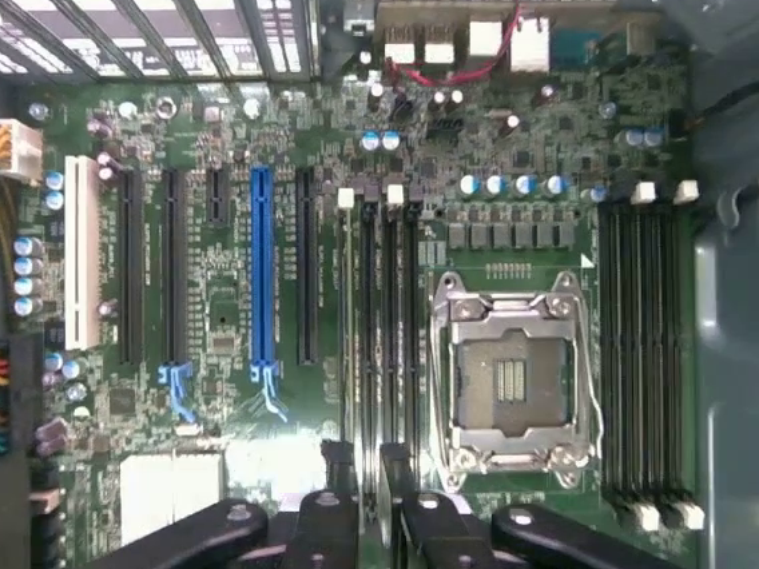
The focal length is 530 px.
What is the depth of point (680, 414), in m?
0.248
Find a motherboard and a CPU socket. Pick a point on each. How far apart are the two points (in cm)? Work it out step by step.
Motherboard: pixel (281, 270), depth ≈ 24.7 cm
CPU socket: pixel (516, 405), depth ≈ 24.6 cm
Offset across the image ≈ 12.7 cm
Depth offset = 24.7 - 24.6 = 0.1 cm
Straight-line distance = √(offset across the image² + depth offset²) = √(12.7² + 0.1²) = 12.7 cm
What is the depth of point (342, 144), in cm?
24.9
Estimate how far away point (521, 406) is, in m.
0.246
